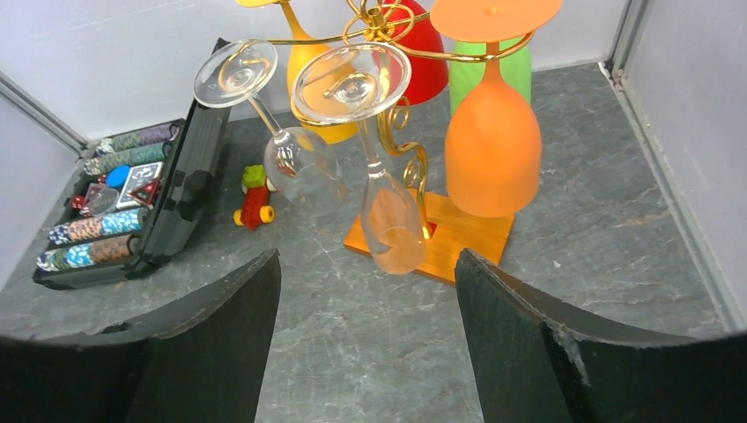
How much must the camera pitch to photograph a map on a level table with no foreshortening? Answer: ~36 deg
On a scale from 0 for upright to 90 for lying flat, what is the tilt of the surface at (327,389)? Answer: ~90 deg
